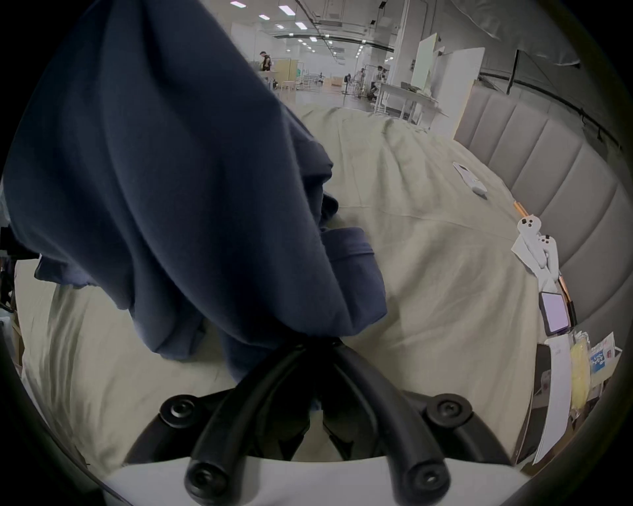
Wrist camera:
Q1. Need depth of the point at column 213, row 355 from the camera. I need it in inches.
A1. 4.1

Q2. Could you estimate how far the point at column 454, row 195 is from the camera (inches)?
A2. 10.5

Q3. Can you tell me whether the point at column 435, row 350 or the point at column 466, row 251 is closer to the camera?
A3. point at column 435, row 350

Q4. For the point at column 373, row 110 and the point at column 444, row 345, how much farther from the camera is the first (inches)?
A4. 134.7

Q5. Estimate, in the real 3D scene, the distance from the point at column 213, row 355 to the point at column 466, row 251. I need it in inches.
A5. 11.0

